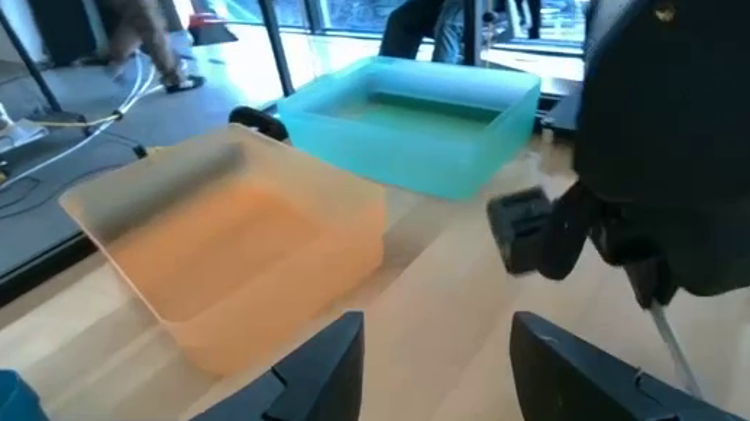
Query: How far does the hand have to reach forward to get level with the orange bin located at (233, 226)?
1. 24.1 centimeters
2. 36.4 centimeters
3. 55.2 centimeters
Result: 2
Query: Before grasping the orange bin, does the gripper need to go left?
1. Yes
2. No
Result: 1
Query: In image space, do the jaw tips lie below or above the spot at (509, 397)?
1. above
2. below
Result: 1
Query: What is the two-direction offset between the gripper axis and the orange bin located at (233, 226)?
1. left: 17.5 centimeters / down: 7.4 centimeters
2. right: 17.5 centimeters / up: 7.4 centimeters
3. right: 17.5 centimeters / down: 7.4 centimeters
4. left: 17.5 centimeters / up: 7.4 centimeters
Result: 1
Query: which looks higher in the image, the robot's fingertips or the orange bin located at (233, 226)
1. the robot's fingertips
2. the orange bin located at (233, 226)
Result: 2
